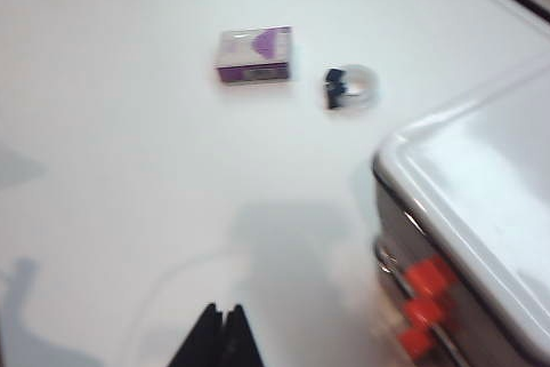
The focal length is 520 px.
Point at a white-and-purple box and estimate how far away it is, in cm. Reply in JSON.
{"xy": [251, 56], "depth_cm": 55.8}
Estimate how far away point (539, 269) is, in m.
0.229
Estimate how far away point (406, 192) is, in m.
0.267
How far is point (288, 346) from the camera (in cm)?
37.5
